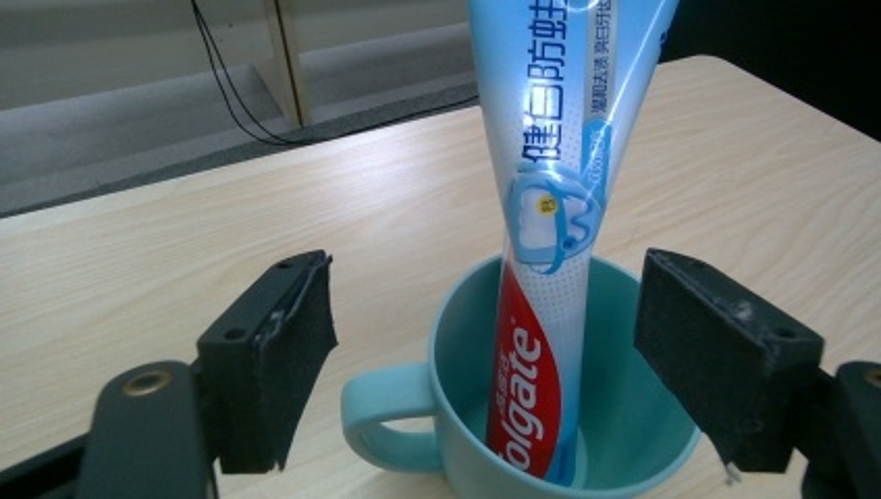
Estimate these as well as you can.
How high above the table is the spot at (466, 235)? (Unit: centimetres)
0.0 centimetres.

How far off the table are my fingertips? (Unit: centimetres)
13.7 centimetres.

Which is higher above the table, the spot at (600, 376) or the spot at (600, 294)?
The spot at (600, 294).

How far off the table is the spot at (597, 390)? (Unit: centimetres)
4.6 centimetres.

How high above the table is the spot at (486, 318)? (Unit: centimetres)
7.5 centimetres.

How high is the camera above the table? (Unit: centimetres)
22.7 centimetres.

